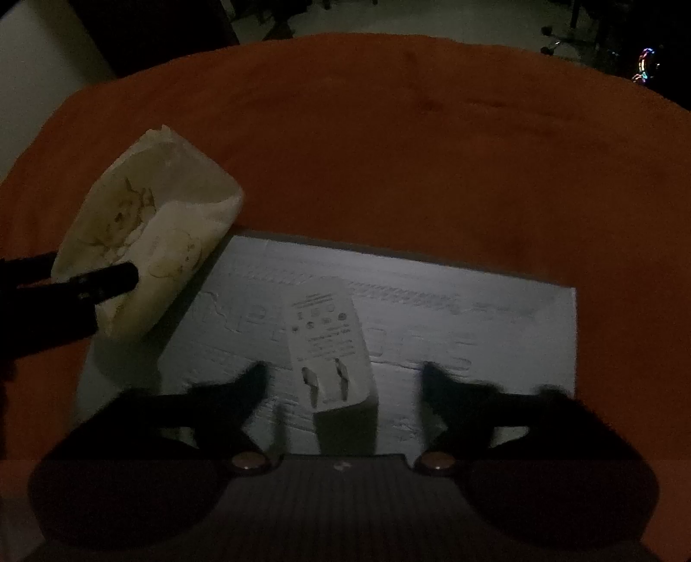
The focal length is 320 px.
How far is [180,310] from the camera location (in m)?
0.212

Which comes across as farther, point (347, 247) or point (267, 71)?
point (267, 71)

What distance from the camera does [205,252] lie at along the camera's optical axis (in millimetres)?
213

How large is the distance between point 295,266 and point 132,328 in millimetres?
122

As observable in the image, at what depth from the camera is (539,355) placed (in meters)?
0.168

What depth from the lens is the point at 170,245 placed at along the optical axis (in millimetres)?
197

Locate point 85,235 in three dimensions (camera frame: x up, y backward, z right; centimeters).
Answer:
(4.2, -16.2, -18.2)

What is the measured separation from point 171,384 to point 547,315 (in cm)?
25.3

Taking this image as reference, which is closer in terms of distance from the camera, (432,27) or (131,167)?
(131,167)

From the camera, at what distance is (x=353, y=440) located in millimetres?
169

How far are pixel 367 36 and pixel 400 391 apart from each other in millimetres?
477

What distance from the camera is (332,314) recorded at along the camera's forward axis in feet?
0.440

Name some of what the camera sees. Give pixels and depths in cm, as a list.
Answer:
- white charger plug (331,340): 13.0 cm
- white board (474,328): 18.0 cm
- packet (146,241): 19.2 cm
- orange cloth (389,129): 27.6 cm

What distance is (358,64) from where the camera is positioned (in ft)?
1.077

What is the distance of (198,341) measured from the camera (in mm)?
202

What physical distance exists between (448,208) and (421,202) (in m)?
0.022

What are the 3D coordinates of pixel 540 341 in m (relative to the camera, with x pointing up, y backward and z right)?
(-0.027, -0.171, 0.115)

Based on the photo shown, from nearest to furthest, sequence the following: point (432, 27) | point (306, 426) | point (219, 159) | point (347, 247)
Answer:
point (306, 426) → point (347, 247) → point (219, 159) → point (432, 27)
